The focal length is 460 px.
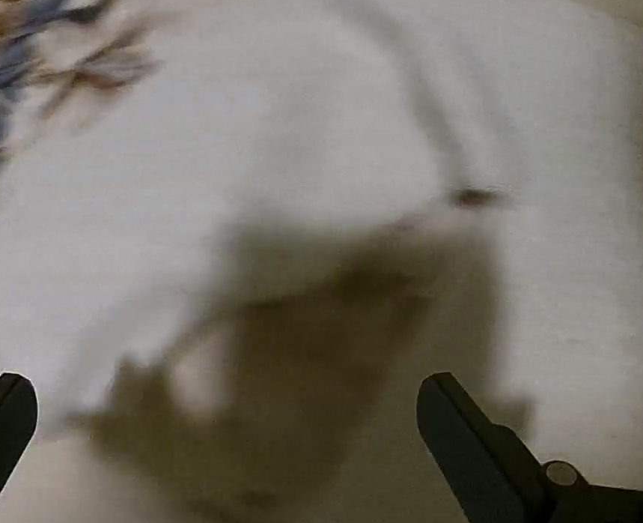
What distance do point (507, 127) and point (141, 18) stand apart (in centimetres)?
21.9

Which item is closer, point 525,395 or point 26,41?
point 525,395

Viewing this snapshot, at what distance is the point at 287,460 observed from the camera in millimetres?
173

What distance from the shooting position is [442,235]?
20.5cm

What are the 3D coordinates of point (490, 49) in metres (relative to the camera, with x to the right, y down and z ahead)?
(0.106, -0.121, 0.240)

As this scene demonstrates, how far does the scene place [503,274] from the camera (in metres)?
0.20

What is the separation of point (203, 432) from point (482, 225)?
153 millimetres

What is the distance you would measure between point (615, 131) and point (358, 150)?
0.17 m

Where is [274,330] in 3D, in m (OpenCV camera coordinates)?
(-0.019, 0.028, 0.187)

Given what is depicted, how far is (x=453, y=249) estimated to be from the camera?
0.20m

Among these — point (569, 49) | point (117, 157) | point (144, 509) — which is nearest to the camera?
point (144, 509)

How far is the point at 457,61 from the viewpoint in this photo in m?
0.23

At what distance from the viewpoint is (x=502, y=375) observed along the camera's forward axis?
186 millimetres

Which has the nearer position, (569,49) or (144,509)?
(144,509)

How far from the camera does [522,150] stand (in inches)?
8.73

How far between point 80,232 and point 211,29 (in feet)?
0.44

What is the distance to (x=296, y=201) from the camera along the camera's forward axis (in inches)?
7.97

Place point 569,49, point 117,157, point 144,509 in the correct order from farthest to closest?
1. point 569,49
2. point 117,157
3. point 144,509

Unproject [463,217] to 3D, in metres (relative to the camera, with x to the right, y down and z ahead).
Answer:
(0.067, -0.019, 0.208)

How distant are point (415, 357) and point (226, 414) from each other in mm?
81

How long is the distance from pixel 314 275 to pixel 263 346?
37 mm

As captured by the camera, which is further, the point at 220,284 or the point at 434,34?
the point at 434,34

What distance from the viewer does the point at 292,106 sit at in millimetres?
216
